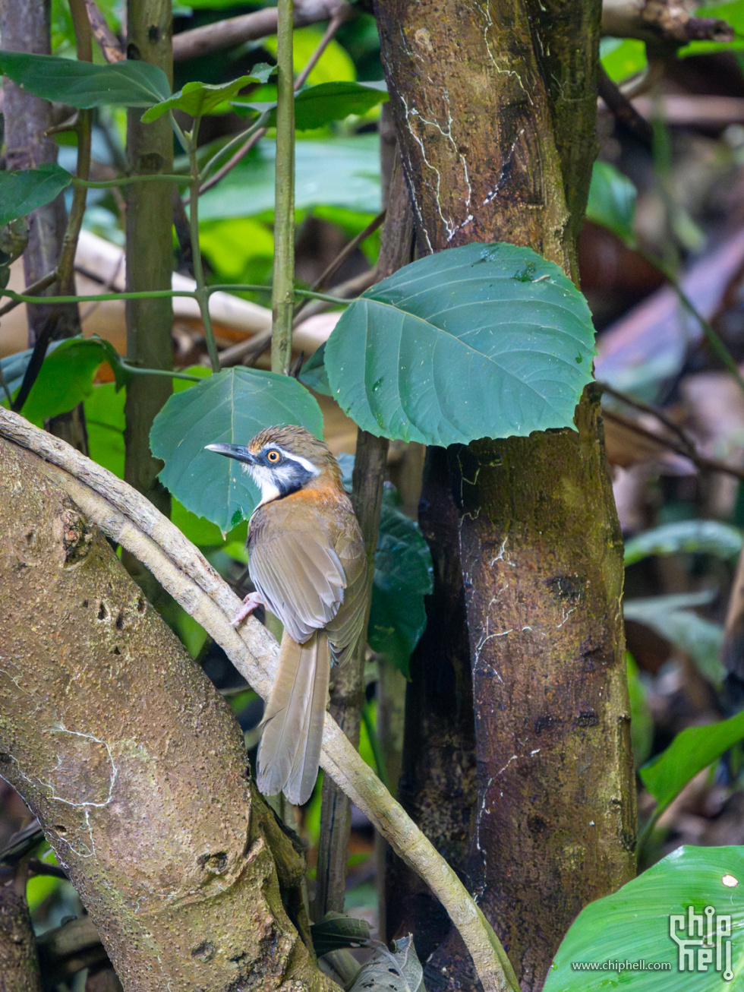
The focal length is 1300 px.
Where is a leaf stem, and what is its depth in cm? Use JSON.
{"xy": [197, 249], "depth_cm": 82.2}
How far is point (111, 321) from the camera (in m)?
1.159
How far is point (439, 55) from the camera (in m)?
0.770
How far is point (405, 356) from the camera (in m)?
0.750
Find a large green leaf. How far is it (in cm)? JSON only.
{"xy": [465, 349], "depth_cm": 73.6}
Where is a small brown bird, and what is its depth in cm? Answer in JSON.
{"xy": [300, 593], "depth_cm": 79.5}
